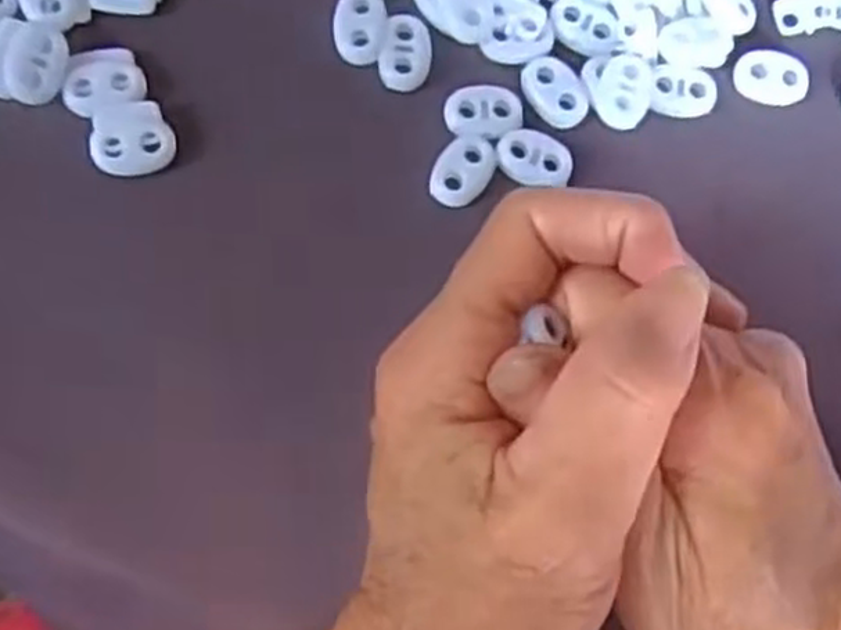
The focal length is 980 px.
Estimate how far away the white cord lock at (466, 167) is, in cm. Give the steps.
Edge pixels: (462, 135), (462, 207)
True span ≈ 2.1 cm
Span in pixels = 207 - 135 = 72 px
Distance from the camera = focal length · true span / span in pixels = 980 · 2.1 / 72 = 28.6 cm
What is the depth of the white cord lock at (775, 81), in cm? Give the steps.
Edge pixels: (732, 77), (809, 77)
True span ≈ 2.3 cm
Span in pixels = 809 - 732 = 77 px
Distance from the camera = focal length · true span / span in pixels = 980 · 2.3 / 77 = 29.3 cm
